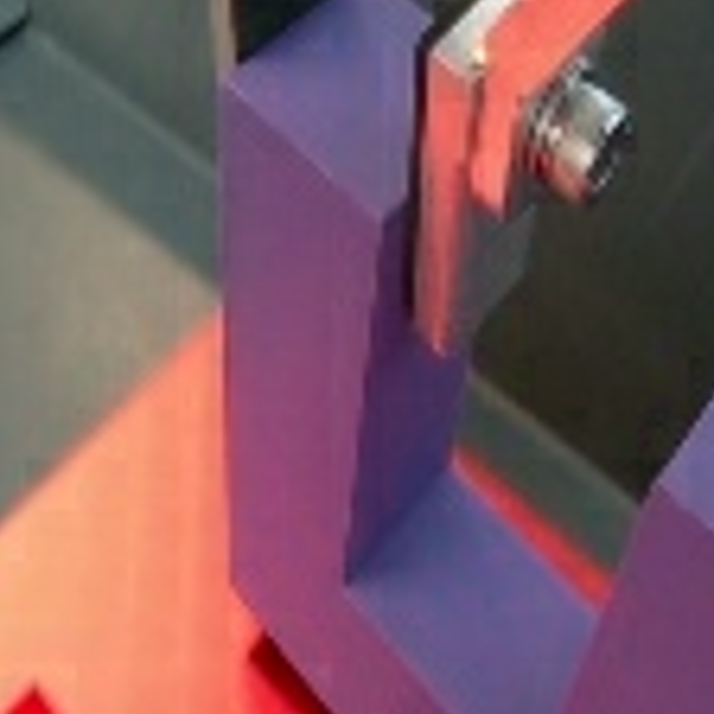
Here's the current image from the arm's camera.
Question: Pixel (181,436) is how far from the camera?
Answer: 9.7 in

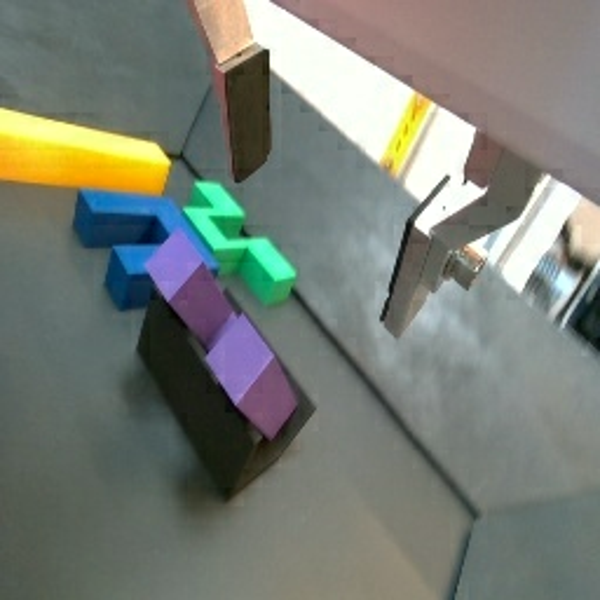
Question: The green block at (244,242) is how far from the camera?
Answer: 17.3 in

